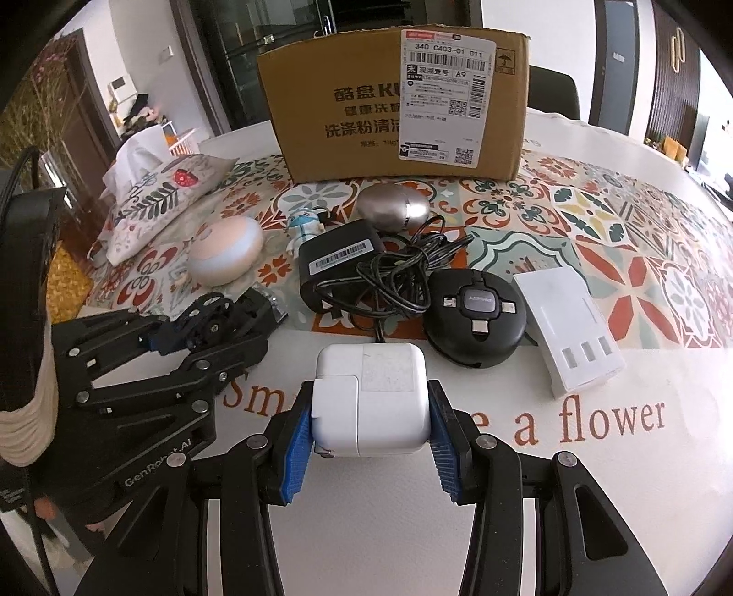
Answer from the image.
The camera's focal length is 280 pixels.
Is pixel column 398, row 192 less than 10 centimetres away from where the picture was taken? -> No
Is pixel column 157, row 361 less than 9.4 centimetres away from where the picture was taken? -> No
Is pixel column 172, row 455 less than 20 centimetres away from where the picture was taken? -> Yes
